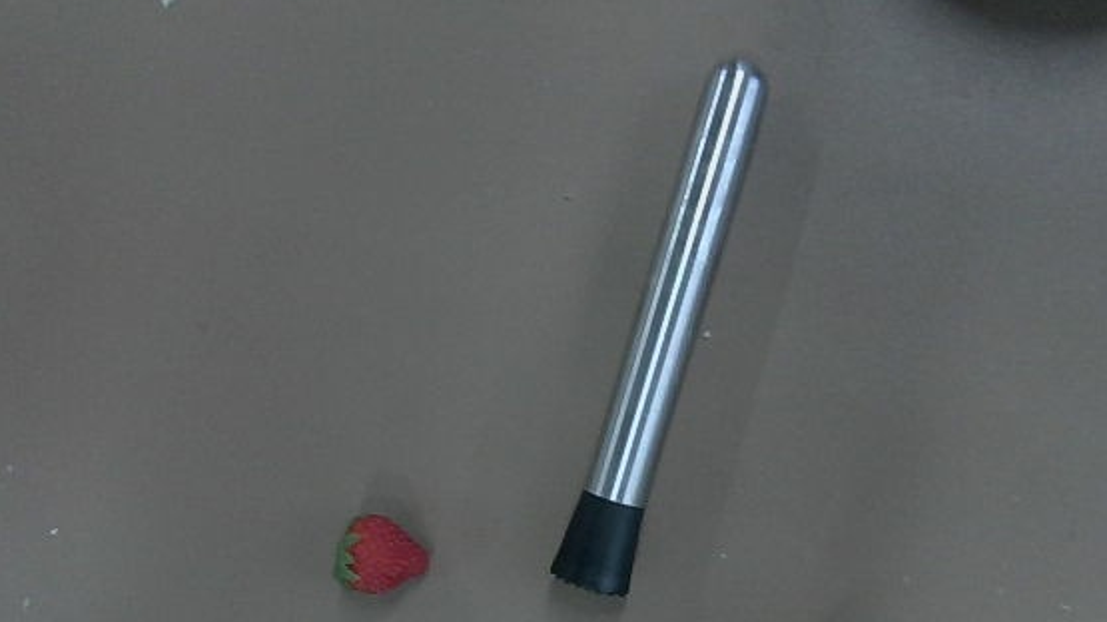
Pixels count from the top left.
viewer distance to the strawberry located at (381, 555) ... 15 inches
